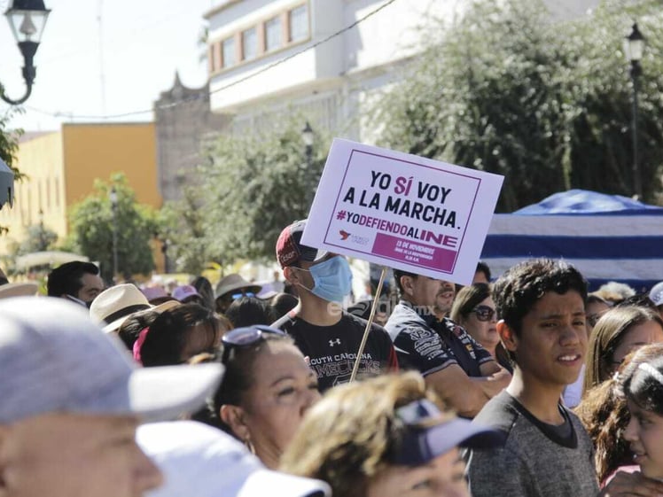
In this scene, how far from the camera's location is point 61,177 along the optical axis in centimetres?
7739

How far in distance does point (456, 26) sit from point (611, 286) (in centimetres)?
1656

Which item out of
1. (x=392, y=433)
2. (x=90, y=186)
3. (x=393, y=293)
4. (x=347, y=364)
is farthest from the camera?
(x=90, y=186)

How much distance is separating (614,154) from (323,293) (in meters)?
20.0

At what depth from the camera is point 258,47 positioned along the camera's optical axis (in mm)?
49606

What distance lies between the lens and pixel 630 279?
12.5 metres

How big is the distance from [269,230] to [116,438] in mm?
36185

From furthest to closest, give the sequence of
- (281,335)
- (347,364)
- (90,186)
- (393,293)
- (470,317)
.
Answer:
(90,186)
(393,293)
(470,317)
(347,364)
(281,335)

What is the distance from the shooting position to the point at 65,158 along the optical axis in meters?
76.5

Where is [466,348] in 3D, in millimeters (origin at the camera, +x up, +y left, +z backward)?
(-508, -686, -6126)

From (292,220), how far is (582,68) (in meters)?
14.4

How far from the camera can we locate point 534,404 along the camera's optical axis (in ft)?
12.7

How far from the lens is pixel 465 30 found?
25.8 m

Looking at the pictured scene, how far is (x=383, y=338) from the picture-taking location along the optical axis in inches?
210

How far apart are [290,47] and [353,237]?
137 feet

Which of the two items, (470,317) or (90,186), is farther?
(90,186)

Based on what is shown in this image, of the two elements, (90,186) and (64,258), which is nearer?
(64,258)

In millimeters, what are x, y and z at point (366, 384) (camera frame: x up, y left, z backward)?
(-288, -74, -2549)

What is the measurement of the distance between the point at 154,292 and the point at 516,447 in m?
6.63

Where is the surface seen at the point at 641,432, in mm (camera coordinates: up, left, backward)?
(-592, -994, -3880)

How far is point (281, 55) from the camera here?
47832 mm

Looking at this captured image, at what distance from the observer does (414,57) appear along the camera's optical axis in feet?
99.5
